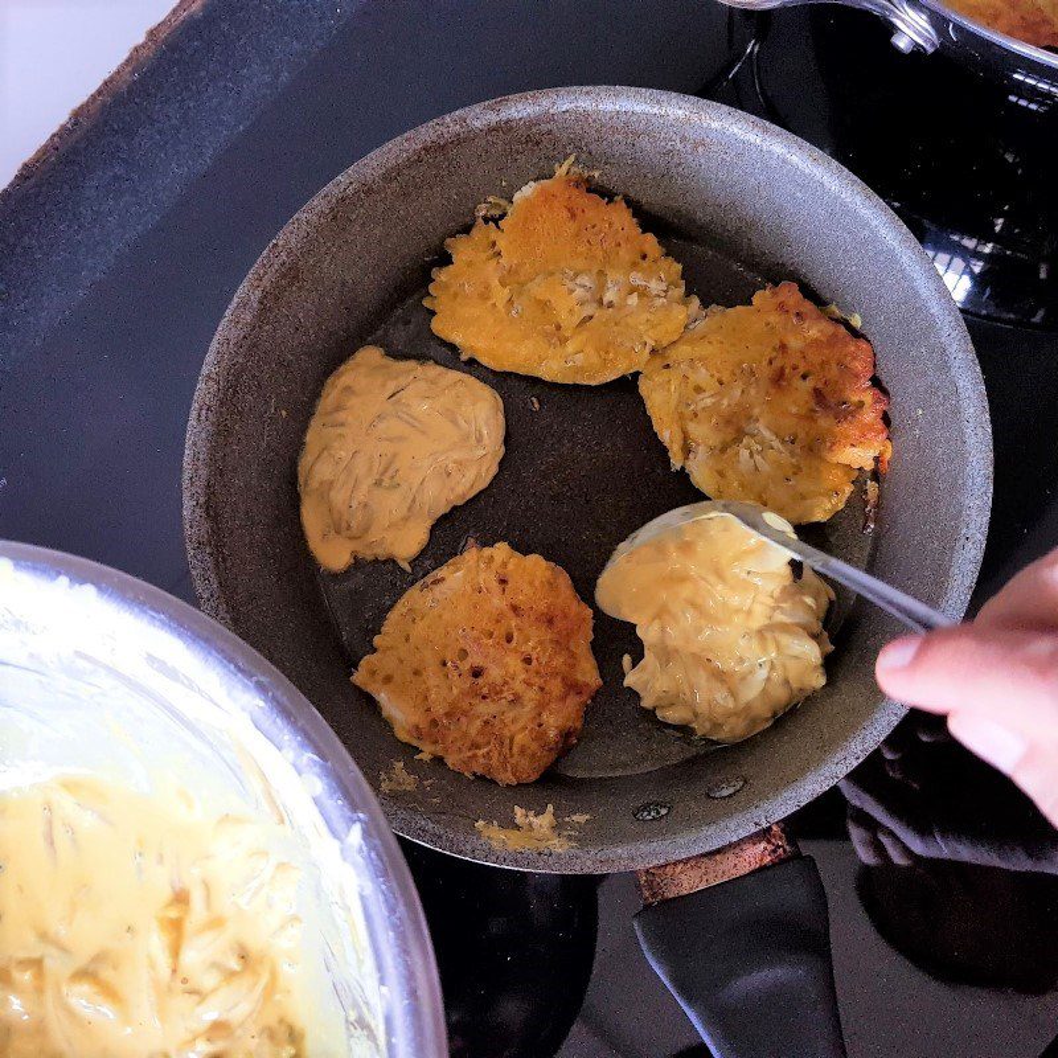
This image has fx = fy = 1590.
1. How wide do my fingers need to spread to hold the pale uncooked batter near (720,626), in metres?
0.069 meters
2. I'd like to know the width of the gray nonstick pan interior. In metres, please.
0.240 meters
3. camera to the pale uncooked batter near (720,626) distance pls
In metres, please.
0.485 meters
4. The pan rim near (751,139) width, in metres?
0.227 meters
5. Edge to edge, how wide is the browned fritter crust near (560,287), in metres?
0.081 meters
